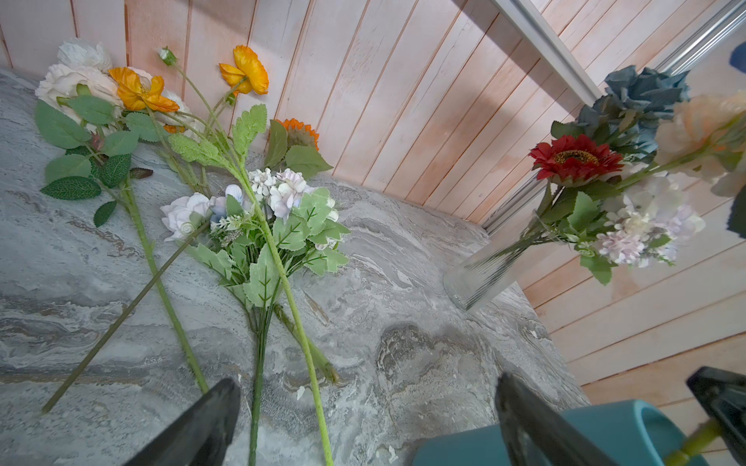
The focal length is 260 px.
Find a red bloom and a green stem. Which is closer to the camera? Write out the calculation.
Red bloom: at (573, 162), depth ≈ 30.6 cm
Green stem: at (128, 309), depth ≈ 22.5 cm
Comparison: 22.5 < 30.6
Closer to the camera: green stem
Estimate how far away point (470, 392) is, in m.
0.390
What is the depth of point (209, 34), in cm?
37.1
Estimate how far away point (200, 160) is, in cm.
31.4
